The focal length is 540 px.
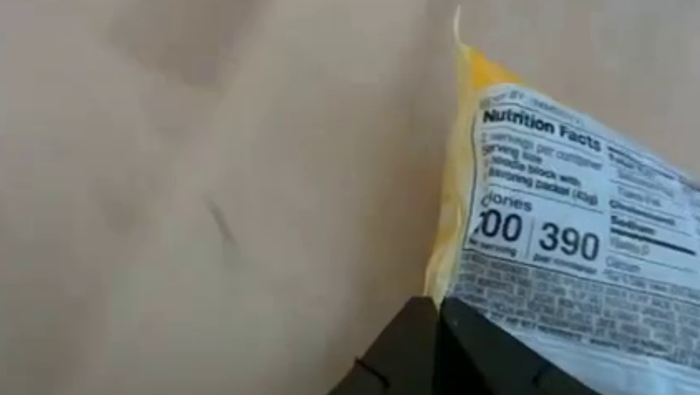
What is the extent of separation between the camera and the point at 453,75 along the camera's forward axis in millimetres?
162

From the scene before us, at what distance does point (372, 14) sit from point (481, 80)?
0.142 feet

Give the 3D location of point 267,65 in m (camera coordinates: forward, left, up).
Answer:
(0.142, 0.021, 0.034)

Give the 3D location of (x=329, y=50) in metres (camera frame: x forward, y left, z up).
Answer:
(0.150, 0.005, 0.040)

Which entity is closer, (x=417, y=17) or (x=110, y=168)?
(x=110, y=168)

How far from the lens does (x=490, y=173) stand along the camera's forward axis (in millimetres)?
125

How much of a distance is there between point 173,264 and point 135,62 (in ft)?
0.164

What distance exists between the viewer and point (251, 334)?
118 millimetres

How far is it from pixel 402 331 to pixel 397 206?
58 mm

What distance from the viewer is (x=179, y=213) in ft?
0.400

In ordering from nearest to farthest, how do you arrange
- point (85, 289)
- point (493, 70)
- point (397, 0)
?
point (85, 289)
point (493, 70)
point (397, 0)

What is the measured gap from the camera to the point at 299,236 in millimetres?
129

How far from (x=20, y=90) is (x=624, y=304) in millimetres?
145

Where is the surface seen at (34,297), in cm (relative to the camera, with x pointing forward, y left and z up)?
(10.7, 6.2, -2.0)

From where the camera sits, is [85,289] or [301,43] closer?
[85,289]

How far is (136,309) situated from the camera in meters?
0.112

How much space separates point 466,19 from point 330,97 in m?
0.058

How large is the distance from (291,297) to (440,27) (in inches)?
3.80

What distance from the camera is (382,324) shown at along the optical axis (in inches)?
5.03

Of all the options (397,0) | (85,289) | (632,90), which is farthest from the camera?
(632,90)

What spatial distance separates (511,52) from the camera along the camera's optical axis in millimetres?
173

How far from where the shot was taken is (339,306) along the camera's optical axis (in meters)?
0.126
